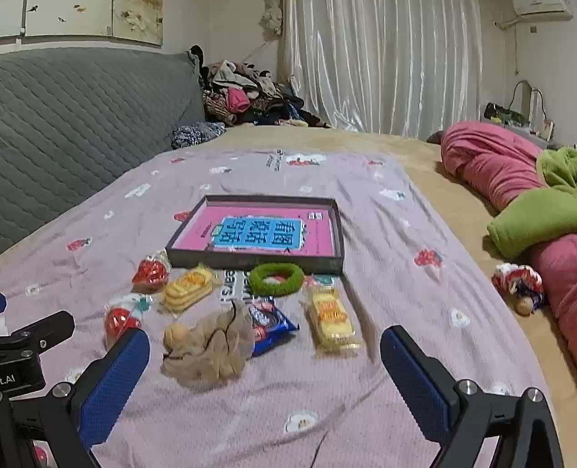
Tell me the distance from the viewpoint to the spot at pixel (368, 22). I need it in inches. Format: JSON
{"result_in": 82}

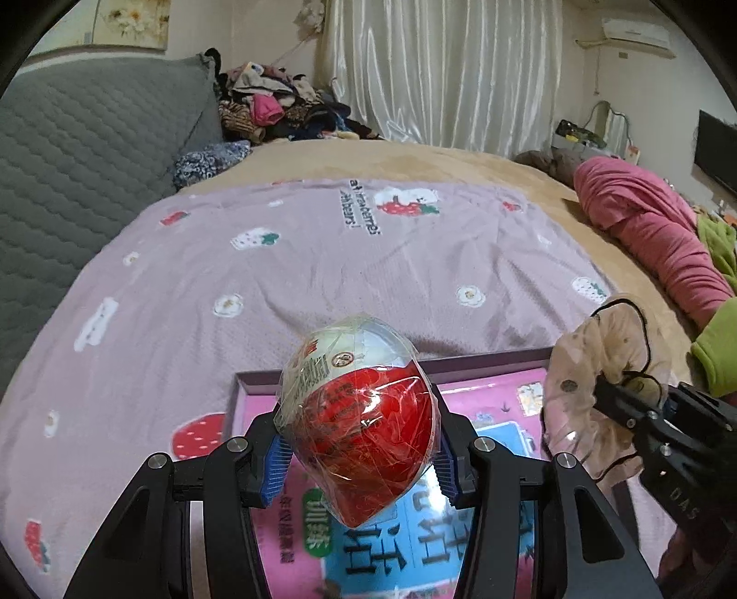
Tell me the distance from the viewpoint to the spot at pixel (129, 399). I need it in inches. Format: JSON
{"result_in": 8}

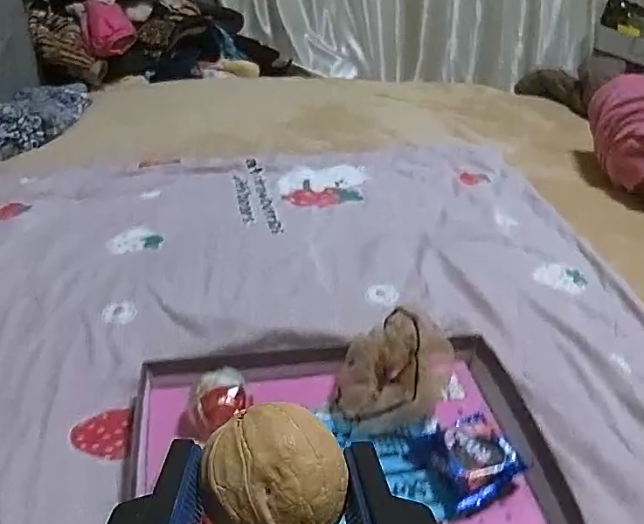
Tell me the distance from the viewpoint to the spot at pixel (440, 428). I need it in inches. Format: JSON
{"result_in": 16}

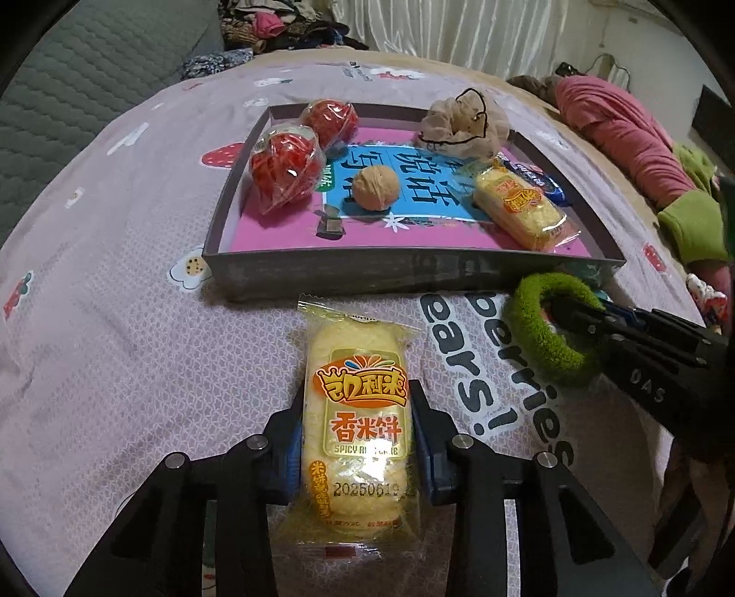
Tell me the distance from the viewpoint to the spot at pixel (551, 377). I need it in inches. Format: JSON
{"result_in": 5}

